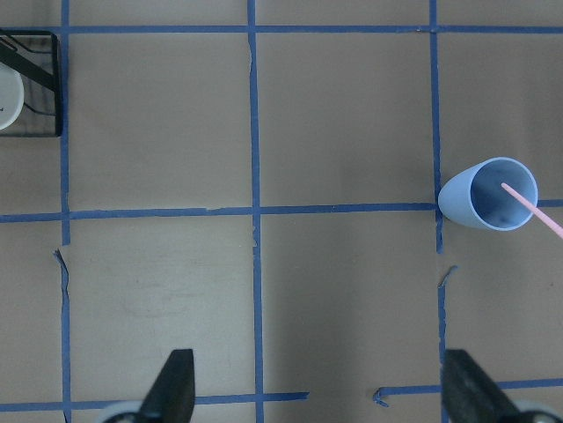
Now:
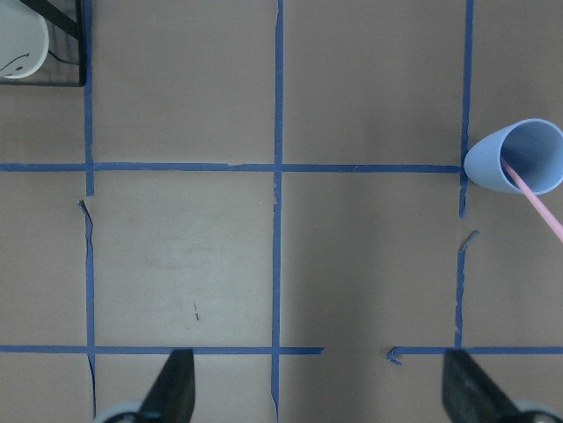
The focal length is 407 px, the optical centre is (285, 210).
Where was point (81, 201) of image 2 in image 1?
[57, 251]
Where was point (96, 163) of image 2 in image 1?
[72, 212]
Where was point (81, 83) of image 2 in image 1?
[57, 133]
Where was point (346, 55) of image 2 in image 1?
[318, 100]
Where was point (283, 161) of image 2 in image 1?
[261, 204]
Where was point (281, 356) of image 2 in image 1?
[265, 403]
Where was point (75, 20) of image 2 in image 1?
[51, 73]
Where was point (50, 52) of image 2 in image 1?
[26, 105]
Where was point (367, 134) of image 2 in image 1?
[342, 175]
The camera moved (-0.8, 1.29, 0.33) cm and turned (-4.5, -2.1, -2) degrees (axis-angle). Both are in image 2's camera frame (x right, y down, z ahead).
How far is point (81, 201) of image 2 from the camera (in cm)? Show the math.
Same point in image 1: (57, 251)
Lens distortion: small
With the camera's turn undone = (57, 251) rotated by (4.5, 2.1, 2) degrees = (76, 211)
Disparity in y = 211 - 201 = 10 px
Pixels from centre = 211 - 210 = 1 px
Depth = (focal length × move down - pixels from centre × move ahead) / disparity = (407 × 1.29 - 1 × 0.33) / 10 = (525.03 - 0.33) / 10 = 524.7 / 10 = 52.5 cm
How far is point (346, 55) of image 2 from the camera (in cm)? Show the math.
Same point in image 1: (318, 100)
Lens distortion: small
With the camera's turn undone = (318, 100) rotated by (4.5, 2.1, 2) degrees = (339, 66)
Disparity in y = 66 - 55 = 11 px
Pixels from centre = 66 - 210 = -144 px
Depth = (focal length × move down - pixels from centre × move ahead) / disparity = (407 × 1.29 - (-144) × 0.33) / 11 = (525.03 - (-47.52)) / 11 = 572.55 / 11 = 52.0 cm
